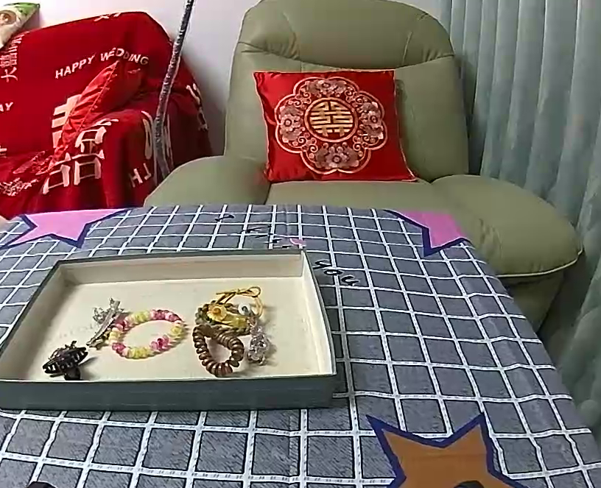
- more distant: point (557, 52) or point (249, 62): Point (249, 62)
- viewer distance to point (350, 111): 125 centimetres
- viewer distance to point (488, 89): 139 centimetres
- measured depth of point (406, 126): 133 centimetres
